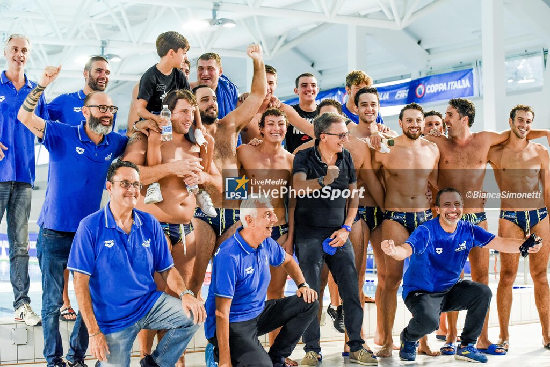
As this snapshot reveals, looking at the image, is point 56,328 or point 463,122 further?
point 463,122

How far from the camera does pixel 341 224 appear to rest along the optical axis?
4988mm

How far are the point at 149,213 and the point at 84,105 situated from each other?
96 centimetres

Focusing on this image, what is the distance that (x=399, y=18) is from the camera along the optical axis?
545 inches

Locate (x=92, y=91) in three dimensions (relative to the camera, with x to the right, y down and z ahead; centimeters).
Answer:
(-155, -78, 495)

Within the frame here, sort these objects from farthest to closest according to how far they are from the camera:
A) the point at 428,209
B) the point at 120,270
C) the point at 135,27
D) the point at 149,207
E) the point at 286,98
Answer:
the point at 286,98
the point at 135,27
the point at 428,209
the point at 149,207
the point at 120,270

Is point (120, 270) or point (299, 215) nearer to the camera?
point (120, 270)

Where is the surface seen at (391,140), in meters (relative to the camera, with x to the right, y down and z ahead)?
(1.07, -0.39, 5.36)

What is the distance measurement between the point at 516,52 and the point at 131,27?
1150cm

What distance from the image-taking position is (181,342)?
392cm

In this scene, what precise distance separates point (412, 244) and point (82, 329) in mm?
2768

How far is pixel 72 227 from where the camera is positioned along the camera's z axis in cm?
430

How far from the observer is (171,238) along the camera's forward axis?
4.47m

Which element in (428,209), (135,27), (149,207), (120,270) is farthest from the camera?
(135,27)

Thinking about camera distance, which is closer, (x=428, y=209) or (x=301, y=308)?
(x=301, y=308)

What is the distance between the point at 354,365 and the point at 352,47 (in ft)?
37.8

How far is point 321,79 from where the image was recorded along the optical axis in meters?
21.9

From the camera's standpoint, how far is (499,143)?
5.90 meters

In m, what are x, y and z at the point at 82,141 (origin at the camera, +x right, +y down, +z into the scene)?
(-1.43, -0.31, 4.35)

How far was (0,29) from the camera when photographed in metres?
17.4

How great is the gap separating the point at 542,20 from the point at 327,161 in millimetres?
10846

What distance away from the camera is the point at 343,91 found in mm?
17438

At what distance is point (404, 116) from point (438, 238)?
1193 mm
